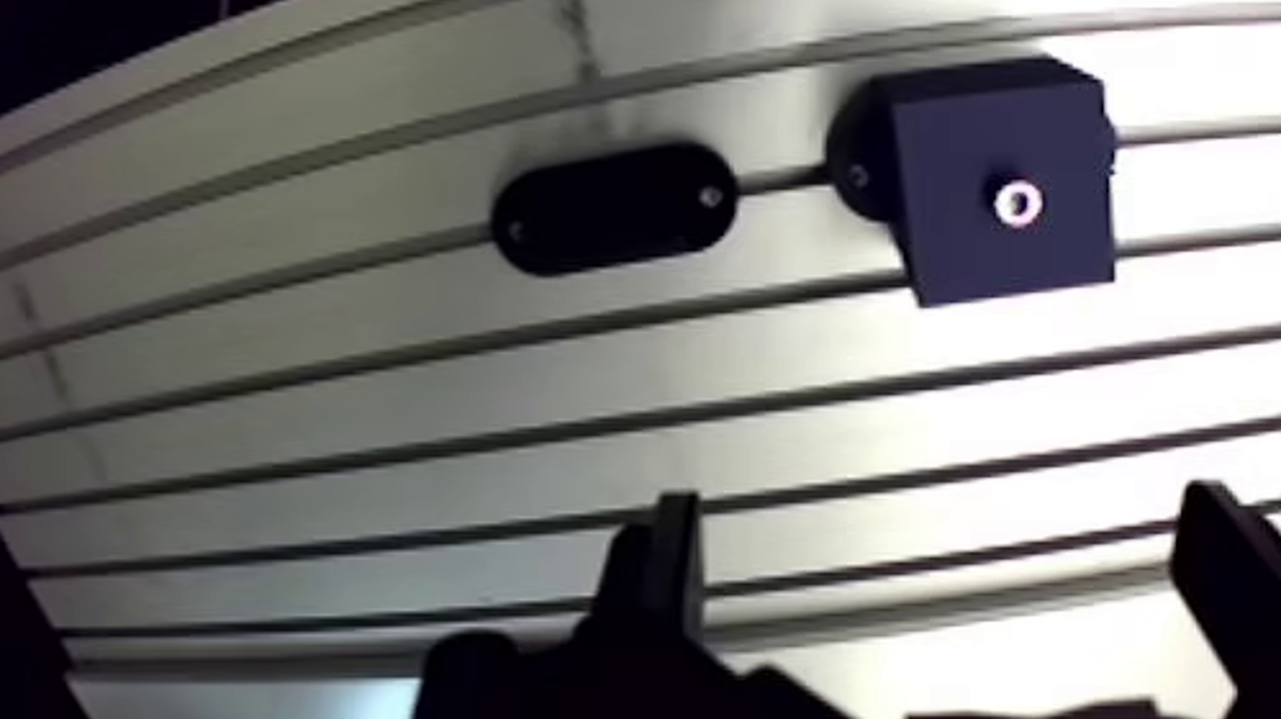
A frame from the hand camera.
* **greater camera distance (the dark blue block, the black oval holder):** The black oval holder
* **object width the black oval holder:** 48 mm
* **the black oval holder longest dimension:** 107 mm
